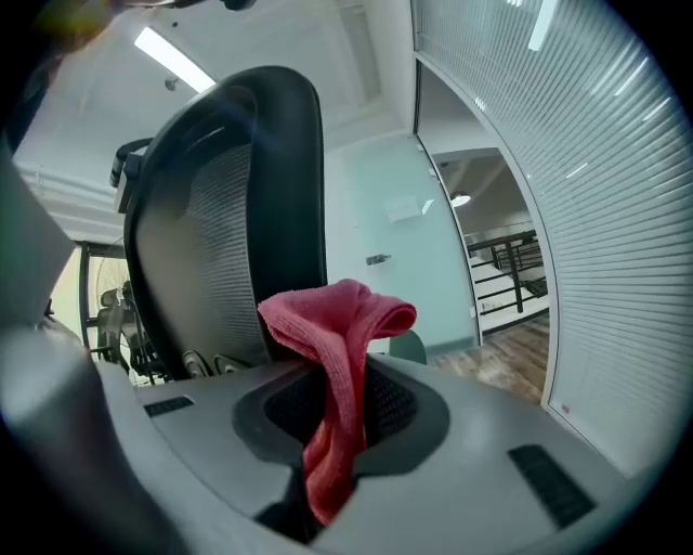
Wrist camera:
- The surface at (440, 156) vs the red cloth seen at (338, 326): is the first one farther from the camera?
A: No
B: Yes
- B: Yes
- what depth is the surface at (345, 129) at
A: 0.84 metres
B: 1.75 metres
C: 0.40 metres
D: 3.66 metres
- B: 1.75 metres
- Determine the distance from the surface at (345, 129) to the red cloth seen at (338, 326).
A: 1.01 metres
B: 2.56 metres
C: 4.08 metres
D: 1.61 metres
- B: 2.56 metres
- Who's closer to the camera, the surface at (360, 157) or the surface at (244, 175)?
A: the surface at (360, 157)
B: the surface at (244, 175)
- B: the surface at (244, 175)
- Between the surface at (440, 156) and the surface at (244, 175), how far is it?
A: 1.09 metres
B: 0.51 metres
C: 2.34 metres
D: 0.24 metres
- C: 2.34 metres
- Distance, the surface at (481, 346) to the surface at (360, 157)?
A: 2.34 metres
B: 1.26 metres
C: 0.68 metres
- A: 2.34 metres
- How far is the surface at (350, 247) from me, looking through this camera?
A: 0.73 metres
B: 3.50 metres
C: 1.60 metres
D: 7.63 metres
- C: 1.60 metres
